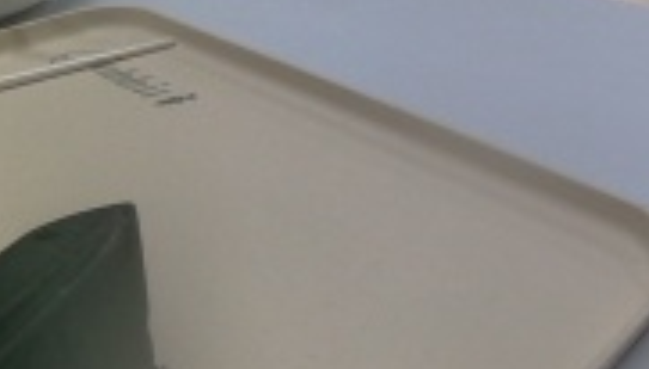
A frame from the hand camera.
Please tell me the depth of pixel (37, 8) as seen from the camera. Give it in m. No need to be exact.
0.51

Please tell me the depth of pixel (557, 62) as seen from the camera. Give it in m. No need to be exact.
0.41

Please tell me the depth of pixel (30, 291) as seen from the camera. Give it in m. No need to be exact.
0.07

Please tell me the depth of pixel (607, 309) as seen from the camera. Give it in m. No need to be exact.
0.24

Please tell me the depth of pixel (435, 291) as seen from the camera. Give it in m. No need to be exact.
0.25

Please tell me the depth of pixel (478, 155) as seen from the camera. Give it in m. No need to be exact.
0.31

